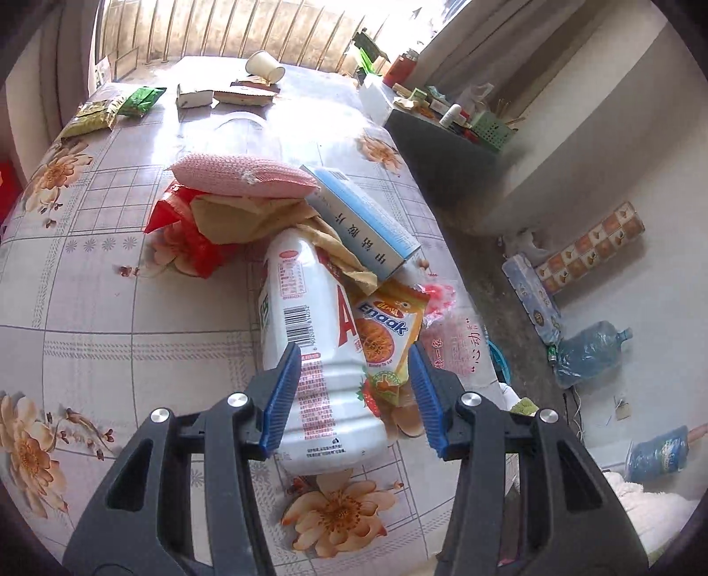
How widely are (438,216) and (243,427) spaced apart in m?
1.29

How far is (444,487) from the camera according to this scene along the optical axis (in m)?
0.19

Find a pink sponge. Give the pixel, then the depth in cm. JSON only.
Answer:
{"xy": [239, 177], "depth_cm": 14.7}

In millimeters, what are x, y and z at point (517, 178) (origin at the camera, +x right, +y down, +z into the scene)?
(732, -474, 1013)

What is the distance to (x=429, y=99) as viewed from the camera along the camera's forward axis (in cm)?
84.4

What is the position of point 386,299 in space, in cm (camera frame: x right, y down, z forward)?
(2.6, 1.4, 23.5)

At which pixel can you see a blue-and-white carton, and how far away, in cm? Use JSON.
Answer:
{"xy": [367, 220], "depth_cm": 22.6}

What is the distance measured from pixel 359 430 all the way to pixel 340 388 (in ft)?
0.08

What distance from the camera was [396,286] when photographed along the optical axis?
0.799 ft

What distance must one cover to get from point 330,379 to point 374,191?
0.27 meters

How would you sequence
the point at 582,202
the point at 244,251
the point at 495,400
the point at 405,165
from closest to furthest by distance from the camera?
the point at 244,251 → the point at 495,400 → the point at 405,165 → the point at 582,202

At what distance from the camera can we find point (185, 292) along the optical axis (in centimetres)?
18.5

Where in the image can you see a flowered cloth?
(109,310)

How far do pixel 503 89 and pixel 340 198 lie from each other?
1.31 m

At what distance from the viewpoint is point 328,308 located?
159mm

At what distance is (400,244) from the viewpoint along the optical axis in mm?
230

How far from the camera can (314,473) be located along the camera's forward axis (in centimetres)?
11.7

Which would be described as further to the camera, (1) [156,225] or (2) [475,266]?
(2) [475,266]

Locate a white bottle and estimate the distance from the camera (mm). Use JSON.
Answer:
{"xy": [310, 354], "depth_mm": 140}

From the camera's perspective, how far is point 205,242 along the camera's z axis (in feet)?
0.60

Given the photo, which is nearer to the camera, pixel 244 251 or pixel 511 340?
pixel 244 251

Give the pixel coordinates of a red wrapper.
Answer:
[186,234]

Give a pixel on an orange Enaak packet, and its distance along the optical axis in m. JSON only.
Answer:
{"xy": [389, 327], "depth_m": 0.217}
